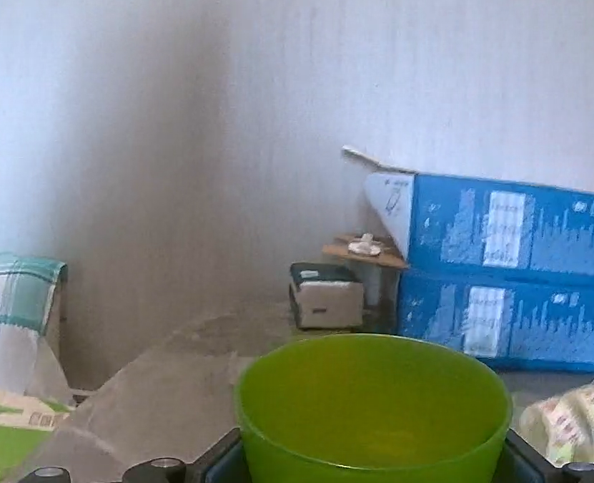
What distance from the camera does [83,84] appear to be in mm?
850

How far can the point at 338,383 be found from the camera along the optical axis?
0.498 ft

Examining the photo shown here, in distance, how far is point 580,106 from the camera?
737 millimetres

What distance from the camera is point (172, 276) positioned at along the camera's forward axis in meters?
0.86

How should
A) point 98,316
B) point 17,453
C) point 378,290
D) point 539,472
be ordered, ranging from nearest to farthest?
point 539,472 → point 17,453 → point 378,290 → point 98,316

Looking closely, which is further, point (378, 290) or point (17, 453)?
point (378, 290)

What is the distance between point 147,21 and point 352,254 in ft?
1.82

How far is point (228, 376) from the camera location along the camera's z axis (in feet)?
1.69

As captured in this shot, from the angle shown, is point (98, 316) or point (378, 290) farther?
point (98, 316)

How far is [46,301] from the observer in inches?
31.23

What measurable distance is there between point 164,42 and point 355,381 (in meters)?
0.80

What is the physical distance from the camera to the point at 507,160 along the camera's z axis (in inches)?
30.14

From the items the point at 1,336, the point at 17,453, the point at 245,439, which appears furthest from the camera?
the point at 1,336

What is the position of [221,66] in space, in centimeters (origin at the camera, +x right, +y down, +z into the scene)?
(-12.5, -27.8, 81.3)

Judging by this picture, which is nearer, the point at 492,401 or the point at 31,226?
the point at 492,401

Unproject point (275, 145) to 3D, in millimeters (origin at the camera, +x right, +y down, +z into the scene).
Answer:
(-35, -147, 814)

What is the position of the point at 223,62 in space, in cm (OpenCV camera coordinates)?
(-12.1, -28.4, 81.2)

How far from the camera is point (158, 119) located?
83.7 cm

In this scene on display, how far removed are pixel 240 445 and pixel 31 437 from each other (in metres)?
0.48

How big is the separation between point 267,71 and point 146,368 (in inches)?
19.25

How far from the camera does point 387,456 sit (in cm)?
15.2

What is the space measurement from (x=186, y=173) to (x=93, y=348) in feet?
1.15

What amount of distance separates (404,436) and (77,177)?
846mm
